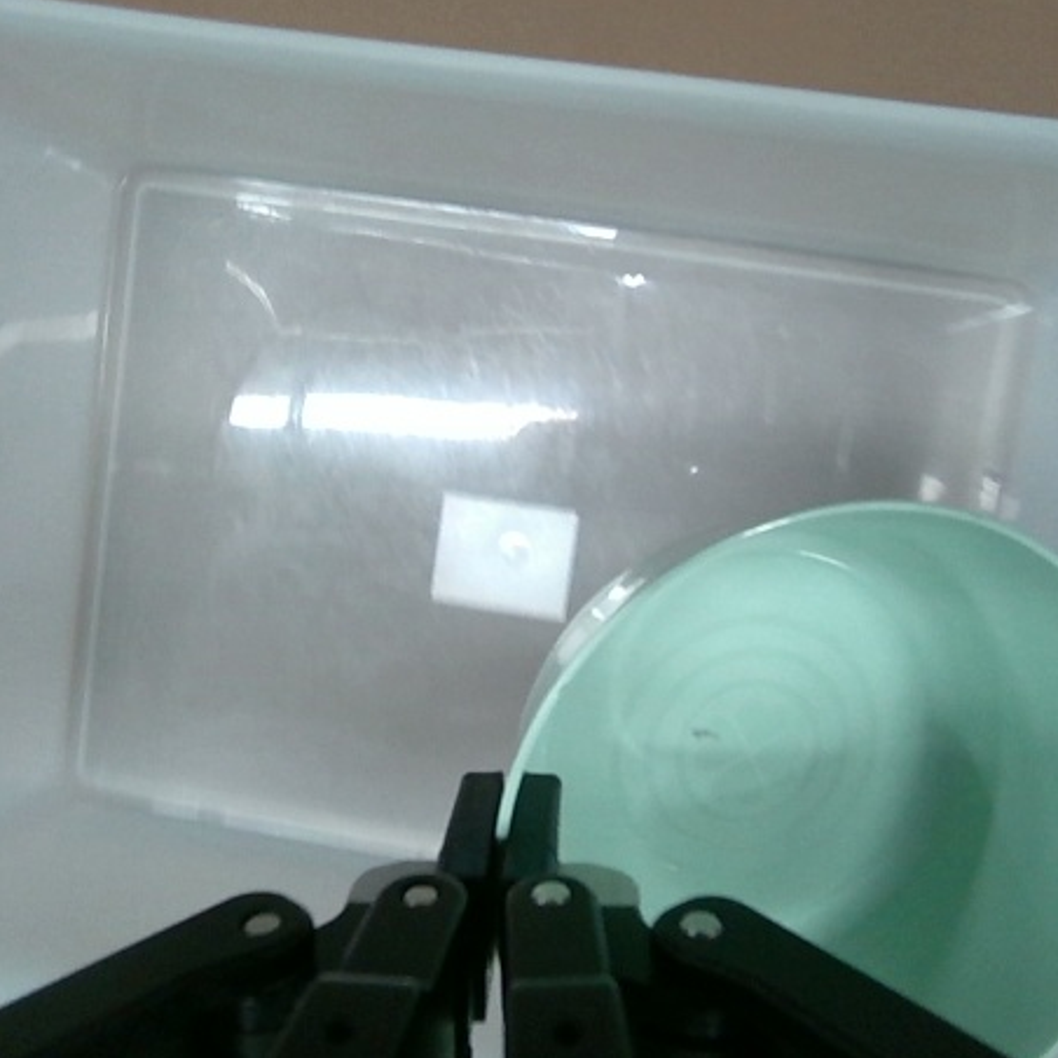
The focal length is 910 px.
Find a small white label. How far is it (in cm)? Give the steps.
Position in the image: (502, 558)
Opposite edges: (439, 547), (571, 566)
Size in the image = sqrt((571 - 439)**2 + (566 - 547)**2) = 133 px
Actual size ~ 4.4 cm
Depth = focal length * actual size / size in the image = 910 * 4.4 / 133 = 30.1 cm
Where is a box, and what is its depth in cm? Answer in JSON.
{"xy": [263, 368], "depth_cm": 29.8}
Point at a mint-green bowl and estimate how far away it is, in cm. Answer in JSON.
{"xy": [867, 722], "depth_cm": 18.0}
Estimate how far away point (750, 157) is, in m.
0.218
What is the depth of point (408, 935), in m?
0.109
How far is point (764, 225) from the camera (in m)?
0.269
